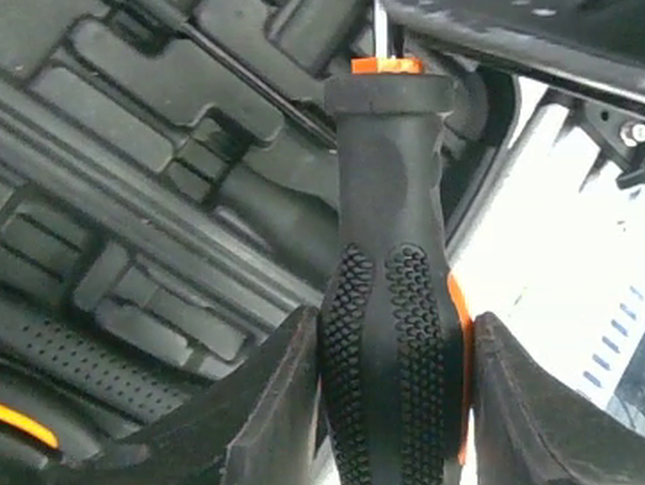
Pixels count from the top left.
Need to know if the surface at <394, 221> is further from the camera than the surface at <635, 254>.
no
In terms of distance to the camera, which is greater: the surface at <355, 469> or the surface at <366, 31>?
The surface at <366, 31>, it's more distant.
Estimate the real-world distance between the surface at <448, 396> and the surface at <635, 254>. No need to be exact.
29cm
Based on this photo, what's the distance between the surface at <394, 221> and the surface at <355, 469>? No need to be exact.
Straight line: 5cm.
Say the depth of the surface at <302, 115>. No need to be exact.
The surface at <302, 115> sits about 28cm away.
Estimate the distance between the camera and the surface at <448, 396>. No need to be exact.
Looks like 13cm.
Tell me the distance between the camera and the surface at <606, 0>. No need to be exact.
10cm.
Let me check the distance from the surface at <606, 0> to the surface at <302, 115>. No need to be exact.
Straight line: 19cm.
